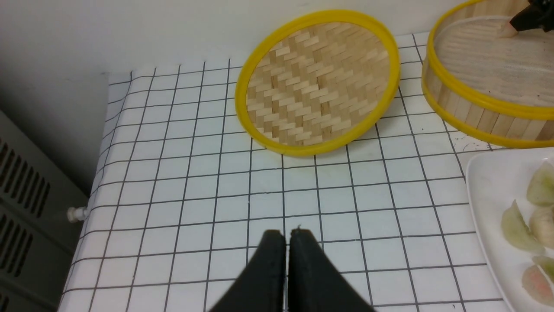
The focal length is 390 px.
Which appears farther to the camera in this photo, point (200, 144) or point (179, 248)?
point (200, 144)

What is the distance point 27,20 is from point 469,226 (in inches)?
29.35

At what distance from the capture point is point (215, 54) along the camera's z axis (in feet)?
2.410

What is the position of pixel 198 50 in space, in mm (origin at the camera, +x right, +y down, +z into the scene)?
(-149, -206, 726)

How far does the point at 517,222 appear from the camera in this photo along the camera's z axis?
1.488 ft

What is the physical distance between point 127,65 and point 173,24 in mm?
137

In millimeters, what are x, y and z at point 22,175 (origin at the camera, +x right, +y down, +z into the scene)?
(-430, 24, 658)

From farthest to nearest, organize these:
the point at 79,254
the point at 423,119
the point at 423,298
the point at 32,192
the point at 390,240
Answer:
the point at 32,192, the point at 423,119, the point at 79,254, the point at 390,240, the point at 423,298

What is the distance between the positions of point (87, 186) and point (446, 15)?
0.929 metres

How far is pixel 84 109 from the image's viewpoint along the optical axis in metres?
0.828

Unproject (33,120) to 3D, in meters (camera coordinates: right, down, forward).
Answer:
(-0.525, -0.088, 0.842)

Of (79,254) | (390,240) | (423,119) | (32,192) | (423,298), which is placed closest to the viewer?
(423,298)

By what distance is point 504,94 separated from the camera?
54.3 centimetres

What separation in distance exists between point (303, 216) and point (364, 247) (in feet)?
0.288

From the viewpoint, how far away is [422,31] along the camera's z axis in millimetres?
703

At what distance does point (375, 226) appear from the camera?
1.619 ft

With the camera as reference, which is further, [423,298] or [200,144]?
[200,144]

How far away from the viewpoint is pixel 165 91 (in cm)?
71.3

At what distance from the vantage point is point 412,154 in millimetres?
553

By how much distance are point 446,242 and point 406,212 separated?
5.8cm

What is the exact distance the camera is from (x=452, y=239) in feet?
1.541

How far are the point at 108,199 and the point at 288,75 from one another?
343mm

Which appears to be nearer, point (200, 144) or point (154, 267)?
point (154, 267)
